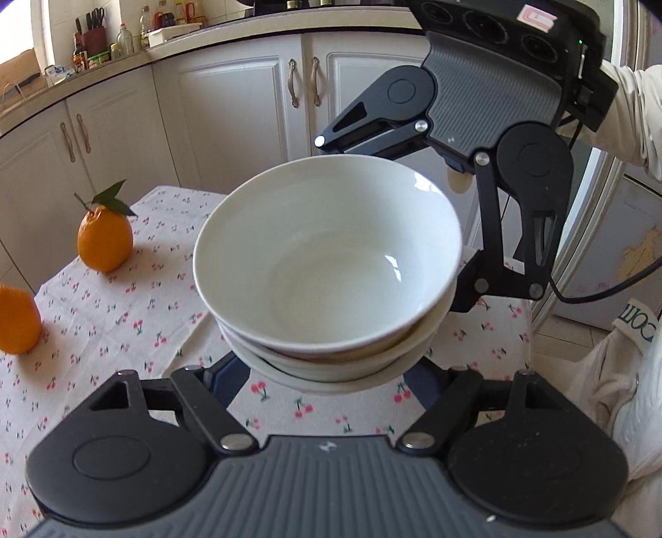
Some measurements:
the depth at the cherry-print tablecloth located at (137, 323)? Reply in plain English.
Looks like 271 mm.
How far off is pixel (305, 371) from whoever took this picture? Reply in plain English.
Pixel (305, 371) sits about 101 mm away.
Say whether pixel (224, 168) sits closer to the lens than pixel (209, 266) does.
no
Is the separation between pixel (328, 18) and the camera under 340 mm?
no
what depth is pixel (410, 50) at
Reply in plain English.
That's 561 mm.
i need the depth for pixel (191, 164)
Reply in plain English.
Somewhere near 1089 mm.
